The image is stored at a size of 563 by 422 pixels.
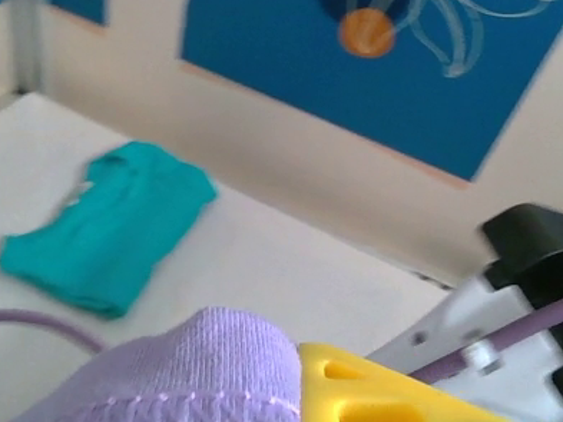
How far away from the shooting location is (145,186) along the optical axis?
0.693 m

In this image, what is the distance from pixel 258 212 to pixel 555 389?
57.4 cm

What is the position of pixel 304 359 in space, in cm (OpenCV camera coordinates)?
(0.3, 2.2, 8.5)

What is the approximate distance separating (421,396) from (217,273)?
1.998ft

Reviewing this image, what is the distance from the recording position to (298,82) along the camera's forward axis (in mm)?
696

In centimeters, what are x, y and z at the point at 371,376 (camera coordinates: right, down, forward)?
(1.3, 2.3, 8.0)

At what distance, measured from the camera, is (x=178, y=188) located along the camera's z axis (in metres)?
0.694

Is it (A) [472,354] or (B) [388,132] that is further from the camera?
(B) [388,132]

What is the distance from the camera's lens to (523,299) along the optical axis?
232 millimetres

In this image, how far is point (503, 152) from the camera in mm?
657

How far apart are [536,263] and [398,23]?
0.450m

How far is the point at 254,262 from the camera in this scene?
69.8 cm

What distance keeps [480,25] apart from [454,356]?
0.458m

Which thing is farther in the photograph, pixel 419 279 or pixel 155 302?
pixel 419 279

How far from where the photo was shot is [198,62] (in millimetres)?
733

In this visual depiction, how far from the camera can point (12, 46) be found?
79.5 centimetres

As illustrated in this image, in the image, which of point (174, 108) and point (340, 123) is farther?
point (174, 108)

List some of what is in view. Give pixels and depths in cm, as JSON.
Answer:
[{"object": "stitched hem", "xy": [188, 411], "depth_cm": 6.3}]
